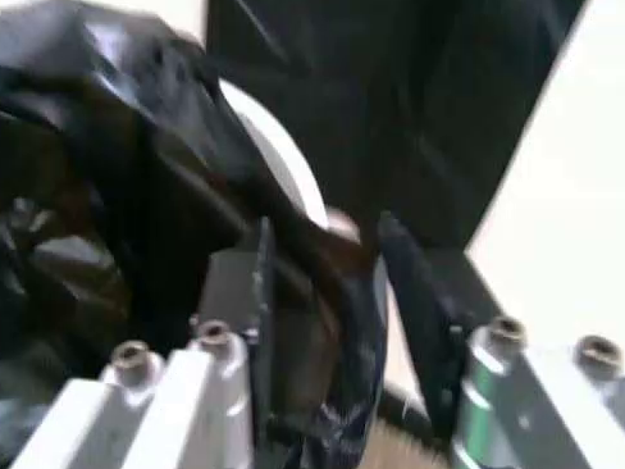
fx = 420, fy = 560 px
more distant of the spot at <235, 26> / the spot at <539, 39> = the spot at <235, 26>
distant one of the spot at <334, 190>, the spot at <465, 292> = the spot at <334, 190>
d(the spot at <334, 190>, the spot at <310, 60>) = 11.1 cm
the spot at <482, 13>/the spot at <553, 204> closer to camera = the spot at <482, 13>
depth to the spot at <310, 60> = 40.3 cm
